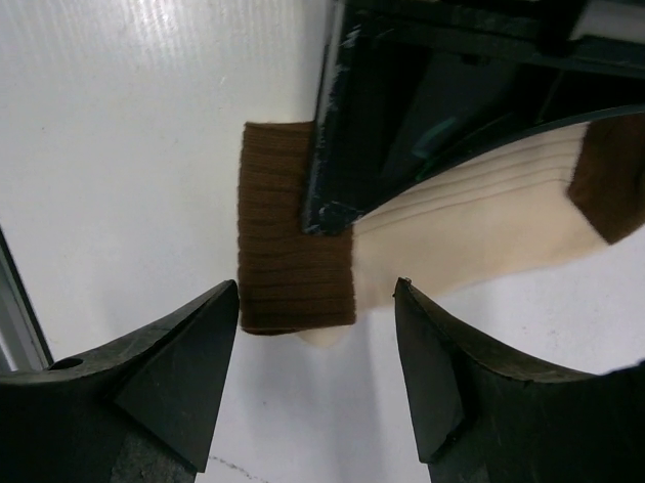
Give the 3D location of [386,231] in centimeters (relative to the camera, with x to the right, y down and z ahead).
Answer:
(2.9, -0.4, 18.4)

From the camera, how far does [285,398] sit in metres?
0.208

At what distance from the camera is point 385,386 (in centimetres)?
21.1

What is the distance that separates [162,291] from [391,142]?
12.3 cm

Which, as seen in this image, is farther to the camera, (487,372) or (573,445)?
(487,372)

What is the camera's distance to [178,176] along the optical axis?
16.8 centimetres

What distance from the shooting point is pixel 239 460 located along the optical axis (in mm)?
218

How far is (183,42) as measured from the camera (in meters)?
0.153

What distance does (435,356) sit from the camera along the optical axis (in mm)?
89

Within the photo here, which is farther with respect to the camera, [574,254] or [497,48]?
[574,254]

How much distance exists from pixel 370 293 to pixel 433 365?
0.335 feet

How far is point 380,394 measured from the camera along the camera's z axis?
21.3 cm

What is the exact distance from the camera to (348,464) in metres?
0.226

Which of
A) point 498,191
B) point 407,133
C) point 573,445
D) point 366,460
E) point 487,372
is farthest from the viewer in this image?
point 366,460

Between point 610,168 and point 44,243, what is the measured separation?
0.251 metres

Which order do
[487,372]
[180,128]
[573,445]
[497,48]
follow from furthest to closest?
[180,128] > [497,48] > [487,372] > [573,445]

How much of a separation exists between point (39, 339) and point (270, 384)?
0.109 m

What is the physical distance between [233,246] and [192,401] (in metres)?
0.087

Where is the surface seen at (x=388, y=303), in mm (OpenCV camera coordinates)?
(32, 30, 196)

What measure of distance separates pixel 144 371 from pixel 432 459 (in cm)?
6.7

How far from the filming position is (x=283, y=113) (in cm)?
16.4

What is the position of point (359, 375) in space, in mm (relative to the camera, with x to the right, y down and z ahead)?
(19, 69, 208)

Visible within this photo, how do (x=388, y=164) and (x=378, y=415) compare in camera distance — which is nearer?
(x=388, y=164)
